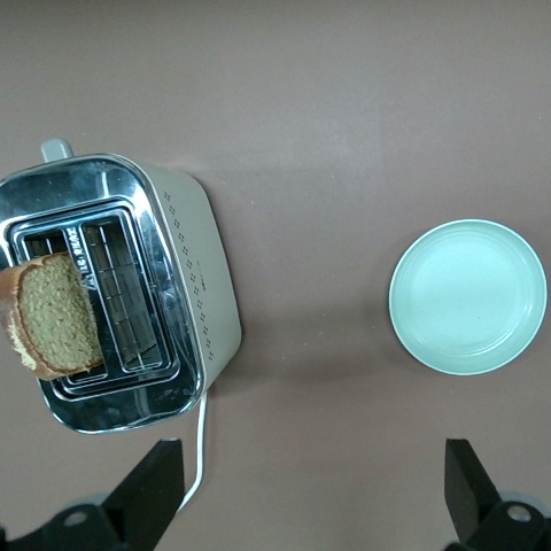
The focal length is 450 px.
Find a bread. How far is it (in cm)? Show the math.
Pixel: (45, 309)
Endpoints: (28, 261), (66, 374)
Size in pixels = sqrt((66 - 28)^2 + (374 - 261)^2) = 119 px
Real size ≈ 10.0 cm
Distance from the camera = focal length * real size / size in pixels = 450 * 10.0 / 119 = 37.8 cm
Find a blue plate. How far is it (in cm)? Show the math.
Pixel: (468, 284)
Endpoints: (389, 297), (545, 297)
Size in pixels = 545 - 389 = 156 px
Real size ≈ 19.8 cm
Distance from the camera = focal length * real size / size in pixels = 450 * 19.8 / 156 = 57.1 cm
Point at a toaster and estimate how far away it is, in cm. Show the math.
Pixel: (134, 223)
Endpoints: (77, 156), (167, 418)
Size in pixels = sqrt((167 - 77)^2 + (418 - 156)^2) = 277 px
Real size ≈ 24.3 cm
Distance from the camera = focal length * real size / size in pixels = 450 * 24.3 / 277 = 39.5 cm
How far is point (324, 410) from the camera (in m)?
0.603
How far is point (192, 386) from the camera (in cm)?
40.9
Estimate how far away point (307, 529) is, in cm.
63.3
